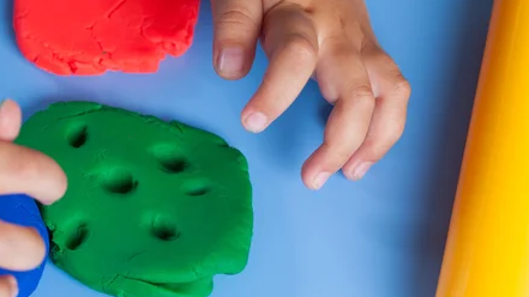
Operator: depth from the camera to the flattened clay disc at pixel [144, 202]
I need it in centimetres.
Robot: Close to 42.9 cm.
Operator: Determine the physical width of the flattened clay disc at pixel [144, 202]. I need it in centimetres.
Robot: 9.1 cm, roughly.
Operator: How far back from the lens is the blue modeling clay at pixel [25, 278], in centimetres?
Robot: It's roughly 40.5 cm from the lens.
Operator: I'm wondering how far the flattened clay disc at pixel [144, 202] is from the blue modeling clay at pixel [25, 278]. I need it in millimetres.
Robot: They're about 51 mm apart.
